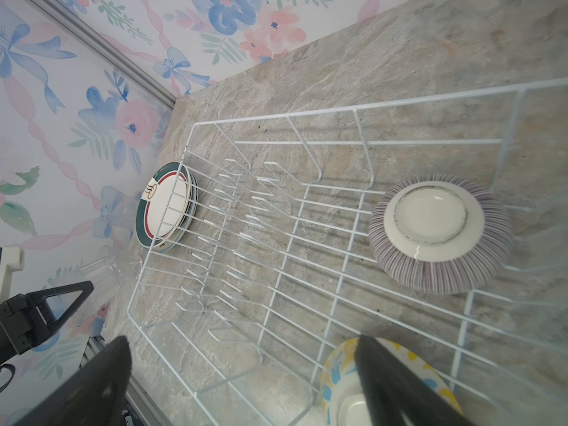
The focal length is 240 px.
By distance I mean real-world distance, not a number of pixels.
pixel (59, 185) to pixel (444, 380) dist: 796 mm
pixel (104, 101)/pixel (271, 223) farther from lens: Pixel (104, 101)
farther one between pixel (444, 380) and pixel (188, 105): Pixel (188, 105)
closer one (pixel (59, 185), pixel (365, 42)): Pixel (365, 42)
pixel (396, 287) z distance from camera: 297 mm
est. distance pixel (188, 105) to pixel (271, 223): 502 mm
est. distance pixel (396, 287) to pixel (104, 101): 796 mm
